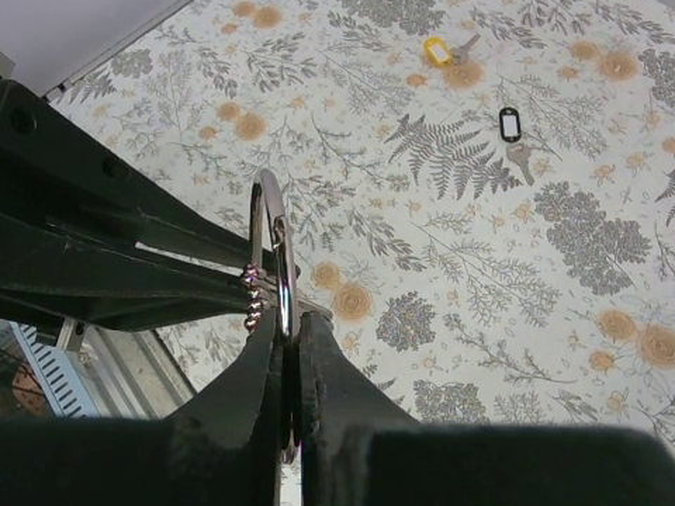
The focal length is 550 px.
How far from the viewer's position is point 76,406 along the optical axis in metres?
0.56

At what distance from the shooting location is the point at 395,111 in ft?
2.17

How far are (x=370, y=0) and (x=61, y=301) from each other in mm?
667

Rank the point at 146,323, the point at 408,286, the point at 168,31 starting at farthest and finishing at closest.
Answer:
the point at 168,31
the point at 408,286
the point at 146,323

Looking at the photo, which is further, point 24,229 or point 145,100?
point 145,100

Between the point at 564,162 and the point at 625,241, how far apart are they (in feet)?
0.34

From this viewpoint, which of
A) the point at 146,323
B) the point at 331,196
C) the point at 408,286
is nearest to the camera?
the point at 146,323

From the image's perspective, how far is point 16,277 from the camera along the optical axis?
0.506 feet

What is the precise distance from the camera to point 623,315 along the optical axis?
53.8 cm

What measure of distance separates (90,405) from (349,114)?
1.443ft

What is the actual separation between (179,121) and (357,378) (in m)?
0.66

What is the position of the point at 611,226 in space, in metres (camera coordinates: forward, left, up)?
(0.574, -0.275, 0.026)

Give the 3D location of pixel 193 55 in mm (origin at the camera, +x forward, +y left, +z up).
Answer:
(737, 197, 270)

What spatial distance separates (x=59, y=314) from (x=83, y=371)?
435 mm

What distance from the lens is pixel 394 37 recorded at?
70.6 centimetres

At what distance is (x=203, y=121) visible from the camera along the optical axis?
0.69 meters

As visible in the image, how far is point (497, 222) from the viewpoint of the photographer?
59.0 cm

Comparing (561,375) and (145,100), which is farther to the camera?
(145,100)

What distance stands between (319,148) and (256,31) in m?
0.22

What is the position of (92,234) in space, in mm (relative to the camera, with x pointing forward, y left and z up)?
(197, 91, 7)

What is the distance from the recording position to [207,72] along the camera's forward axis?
722 millimetres

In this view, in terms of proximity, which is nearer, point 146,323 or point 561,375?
point 146,323

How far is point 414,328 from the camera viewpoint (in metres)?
0.56
